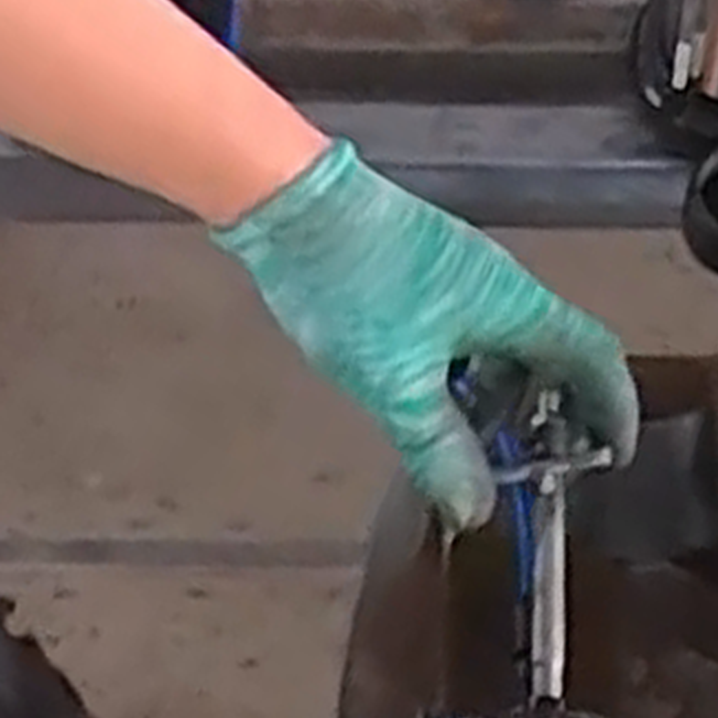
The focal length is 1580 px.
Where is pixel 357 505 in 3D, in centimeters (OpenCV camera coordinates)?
(0.0, 14.4, 159.5)

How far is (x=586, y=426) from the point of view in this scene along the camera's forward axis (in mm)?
593

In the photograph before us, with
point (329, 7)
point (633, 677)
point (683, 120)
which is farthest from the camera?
point (329, 7)

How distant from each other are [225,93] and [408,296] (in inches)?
3.68

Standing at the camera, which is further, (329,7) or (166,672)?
(166,672)

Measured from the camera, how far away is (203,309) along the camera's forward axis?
1.65 meters

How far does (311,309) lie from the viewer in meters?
0.55

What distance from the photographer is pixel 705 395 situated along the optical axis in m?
0.65

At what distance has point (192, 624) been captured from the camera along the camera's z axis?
153.3 cm

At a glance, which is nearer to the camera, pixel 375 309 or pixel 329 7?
pixel 375 309

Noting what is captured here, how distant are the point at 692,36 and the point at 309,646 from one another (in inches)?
38.01

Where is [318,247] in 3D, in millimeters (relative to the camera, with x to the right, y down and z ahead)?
(-14, -38, 540)

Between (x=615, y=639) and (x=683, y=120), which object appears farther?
(x=683, y=120)

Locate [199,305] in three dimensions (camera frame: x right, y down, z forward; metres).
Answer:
(-0.163, -0.056, 1.647)

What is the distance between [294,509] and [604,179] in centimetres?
90.8

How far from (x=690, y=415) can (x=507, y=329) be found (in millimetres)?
125

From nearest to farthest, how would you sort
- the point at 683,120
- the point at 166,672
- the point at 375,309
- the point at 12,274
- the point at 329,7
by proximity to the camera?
the point at 375,309 → the point at 683,120 → the point at 329,7 → the point at 166,672 → the point at 12,274

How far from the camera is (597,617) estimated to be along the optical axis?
632 millimetres

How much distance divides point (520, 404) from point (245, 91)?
161mm

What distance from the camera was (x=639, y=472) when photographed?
0.65m

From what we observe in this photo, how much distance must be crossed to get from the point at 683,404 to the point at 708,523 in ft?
0.17

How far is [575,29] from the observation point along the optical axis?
0.77m

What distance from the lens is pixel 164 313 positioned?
5.458ft
